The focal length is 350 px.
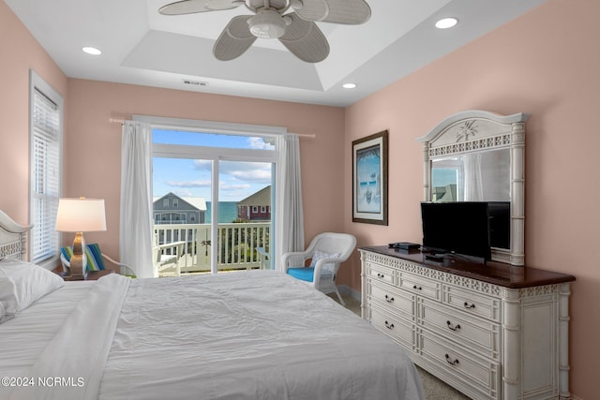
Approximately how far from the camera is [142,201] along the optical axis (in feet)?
13.8

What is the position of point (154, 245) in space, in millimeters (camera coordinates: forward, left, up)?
(4422, 1835, -578)

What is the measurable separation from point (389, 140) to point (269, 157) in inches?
65.8

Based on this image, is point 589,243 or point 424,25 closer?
point 589,243

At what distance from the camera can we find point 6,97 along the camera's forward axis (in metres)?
2.64

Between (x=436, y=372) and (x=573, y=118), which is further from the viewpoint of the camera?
(x=436, y=372)

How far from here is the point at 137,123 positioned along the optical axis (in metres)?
4.19

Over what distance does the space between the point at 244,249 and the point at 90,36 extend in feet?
10.0

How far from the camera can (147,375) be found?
1287mm

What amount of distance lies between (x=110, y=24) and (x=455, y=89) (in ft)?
10.3

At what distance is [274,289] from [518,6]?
2.71m

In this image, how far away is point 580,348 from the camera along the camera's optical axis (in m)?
2.26

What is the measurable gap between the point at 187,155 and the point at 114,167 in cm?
86

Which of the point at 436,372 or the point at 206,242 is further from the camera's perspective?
the point at 206,242

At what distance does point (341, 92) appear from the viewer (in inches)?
178

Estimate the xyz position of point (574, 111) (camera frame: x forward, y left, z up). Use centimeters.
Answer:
(231, -180, 59)

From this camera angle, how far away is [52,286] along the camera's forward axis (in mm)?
2328

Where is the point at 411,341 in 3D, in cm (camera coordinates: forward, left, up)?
(299, -95, -120)

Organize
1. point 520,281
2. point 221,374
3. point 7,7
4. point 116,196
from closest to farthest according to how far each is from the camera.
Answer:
point 221,374, point 520,281, point 7,7, point 116,196

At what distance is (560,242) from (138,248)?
4.09 meters

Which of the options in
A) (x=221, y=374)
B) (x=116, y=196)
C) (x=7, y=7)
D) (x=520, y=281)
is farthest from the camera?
(x=116, y=196)

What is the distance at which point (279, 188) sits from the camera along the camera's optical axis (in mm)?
4914

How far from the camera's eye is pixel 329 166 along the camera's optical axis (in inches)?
205
